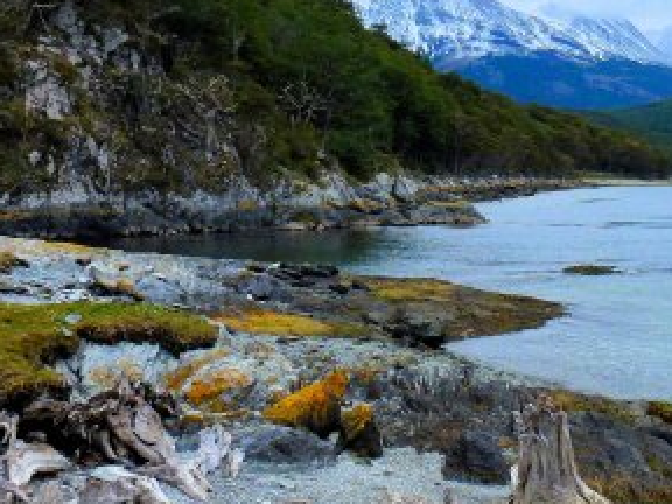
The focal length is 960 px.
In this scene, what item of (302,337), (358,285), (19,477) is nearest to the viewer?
(19,477)

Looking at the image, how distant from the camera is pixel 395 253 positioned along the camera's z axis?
257 ft

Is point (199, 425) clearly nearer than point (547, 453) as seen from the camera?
No

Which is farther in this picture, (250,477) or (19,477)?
(250,477)

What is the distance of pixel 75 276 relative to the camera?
42.2 m

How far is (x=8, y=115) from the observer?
81.9 meters

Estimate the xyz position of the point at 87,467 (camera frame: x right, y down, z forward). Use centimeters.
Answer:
(-413, 367, 1695)

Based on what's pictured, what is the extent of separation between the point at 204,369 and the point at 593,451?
10361mm

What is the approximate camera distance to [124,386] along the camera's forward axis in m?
18.8

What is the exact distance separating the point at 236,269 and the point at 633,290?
24801 mm

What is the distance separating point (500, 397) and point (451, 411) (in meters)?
2.64

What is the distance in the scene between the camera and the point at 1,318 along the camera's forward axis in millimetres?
24340

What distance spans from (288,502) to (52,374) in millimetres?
6119

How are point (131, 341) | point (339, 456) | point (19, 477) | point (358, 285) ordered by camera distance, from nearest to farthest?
point (19, 477) → point (339, 456) → point (131, 341) → point (358, 285)

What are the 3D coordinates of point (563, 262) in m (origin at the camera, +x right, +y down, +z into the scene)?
(17.81, 0.82, 73.58)

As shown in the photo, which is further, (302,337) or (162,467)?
(302,337)

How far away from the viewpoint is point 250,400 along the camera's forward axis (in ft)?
82.0

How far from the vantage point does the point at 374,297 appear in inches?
2009

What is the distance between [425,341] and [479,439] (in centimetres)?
1692

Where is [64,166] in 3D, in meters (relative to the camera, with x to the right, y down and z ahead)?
(-22.14, -6.94, 84.66)

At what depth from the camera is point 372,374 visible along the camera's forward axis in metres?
29.8

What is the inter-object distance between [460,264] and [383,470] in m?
50.8

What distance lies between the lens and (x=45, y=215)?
8075 cm
